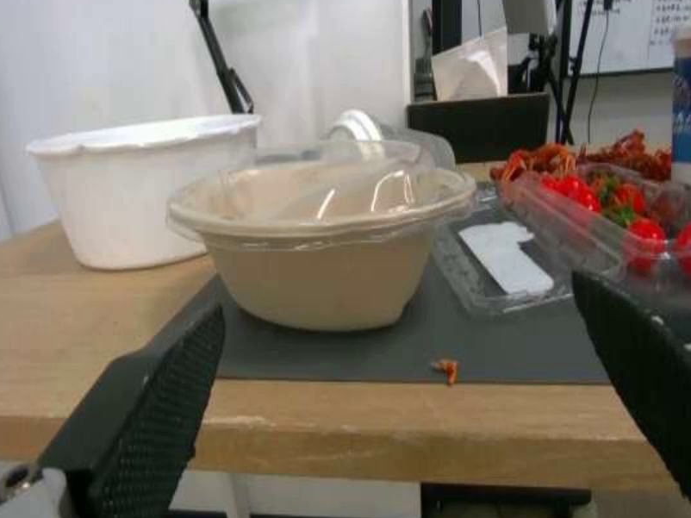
Measure how much further back point (262,327) is relative to point (135,514). about 20.0 cm
Please identify which of point (121,70) and point (658,78) is nearest the camera. point (121,70)
Camera-to-point (365,416) range? about 19.7 cm
In terms of distance from the camera, does point (526,223) exceed point (525,284)? (Y/N) Y
